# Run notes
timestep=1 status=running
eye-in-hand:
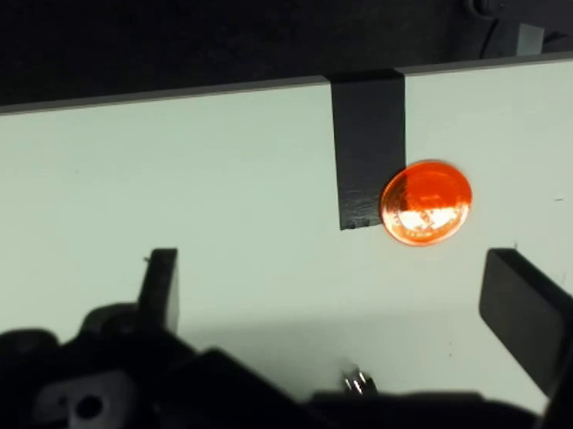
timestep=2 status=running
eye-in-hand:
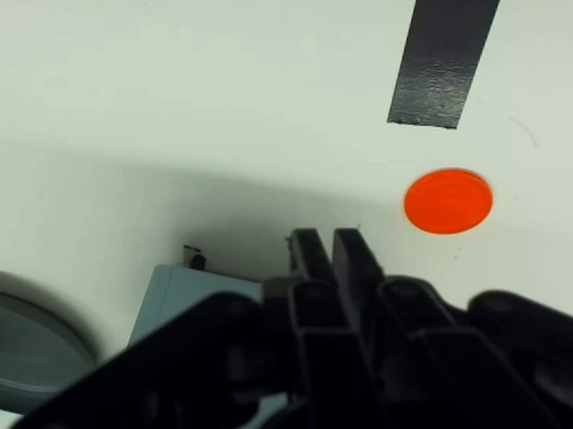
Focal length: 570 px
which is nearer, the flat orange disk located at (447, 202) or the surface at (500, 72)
the surface at (500, 72)
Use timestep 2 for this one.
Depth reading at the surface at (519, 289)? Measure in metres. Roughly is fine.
0.54 m
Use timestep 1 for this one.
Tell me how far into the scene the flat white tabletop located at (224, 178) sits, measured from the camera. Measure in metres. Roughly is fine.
0.40 m
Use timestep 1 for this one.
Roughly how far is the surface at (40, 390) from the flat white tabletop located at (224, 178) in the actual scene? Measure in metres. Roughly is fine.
0.31 m
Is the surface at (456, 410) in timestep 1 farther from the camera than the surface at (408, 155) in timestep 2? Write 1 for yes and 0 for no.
0
